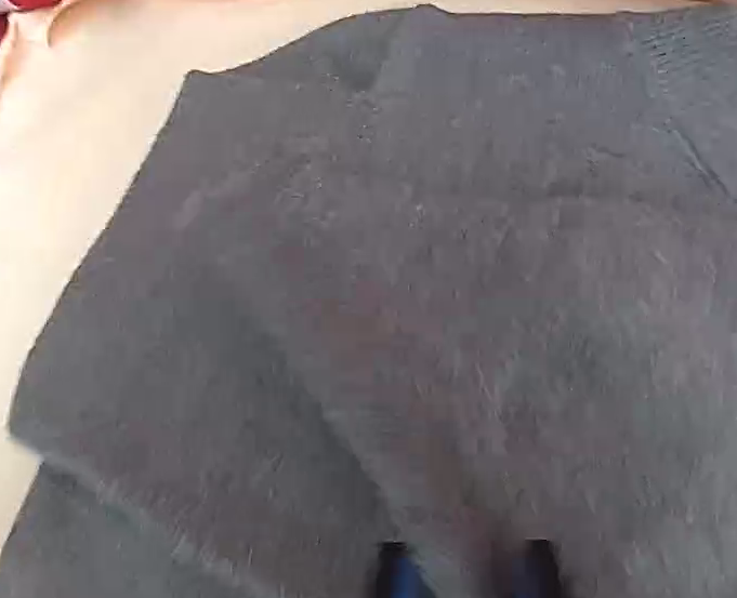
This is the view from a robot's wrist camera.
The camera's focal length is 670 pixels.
If I drew a straight line from the spot at pixel (238, 481) to the spot at pixel (521, 282), how long would it be? Report lengths in centimetres. Just the number.
8.2
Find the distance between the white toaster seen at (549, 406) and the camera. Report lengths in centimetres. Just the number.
No white toaster in view
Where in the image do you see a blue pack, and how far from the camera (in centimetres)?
Not visible
Estimate the camera's range to the grey sweater seen at (695, 361). Report lengths in centimetres. Just the number.
13.3
Point to the folded-in sleeve, then give the depth in centimetres.
(435, 523), 12.5 cm
